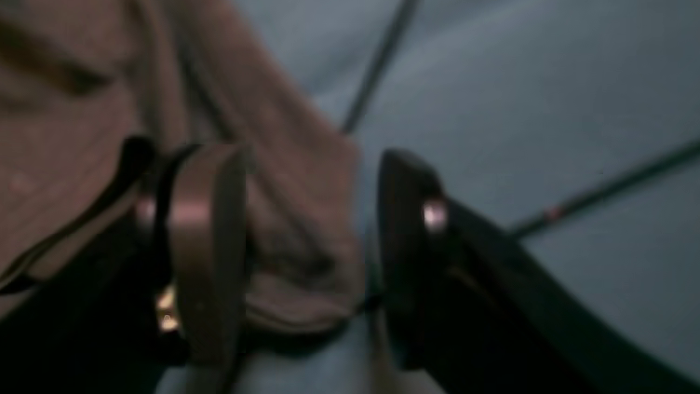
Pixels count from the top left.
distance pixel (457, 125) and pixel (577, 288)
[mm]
49 millimetres
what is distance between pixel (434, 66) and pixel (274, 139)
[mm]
46 millimetres
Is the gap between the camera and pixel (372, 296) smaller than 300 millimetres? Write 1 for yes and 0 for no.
1
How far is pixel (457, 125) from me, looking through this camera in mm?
134 millimetres
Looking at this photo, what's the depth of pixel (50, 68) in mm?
135 millimetres
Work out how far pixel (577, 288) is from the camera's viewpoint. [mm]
127 millimetres
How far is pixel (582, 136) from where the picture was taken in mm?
127 millimetres
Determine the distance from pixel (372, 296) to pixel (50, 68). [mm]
107 millimetres
